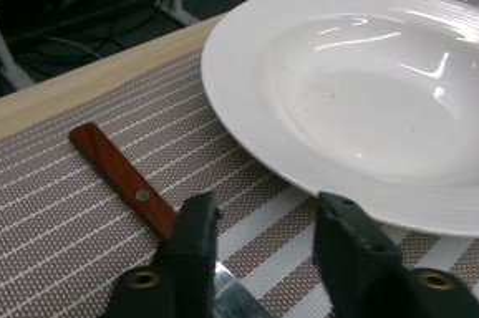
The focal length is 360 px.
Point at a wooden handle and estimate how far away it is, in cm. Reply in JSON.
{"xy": [90, 139], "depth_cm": 18.5}
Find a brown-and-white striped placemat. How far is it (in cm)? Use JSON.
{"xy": [32, 234], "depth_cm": 16.1}
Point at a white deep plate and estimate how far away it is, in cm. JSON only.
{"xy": [406, 105], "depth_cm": 21.4}
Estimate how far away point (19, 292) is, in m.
0.14
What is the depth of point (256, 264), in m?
0.16
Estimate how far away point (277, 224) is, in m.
0.17
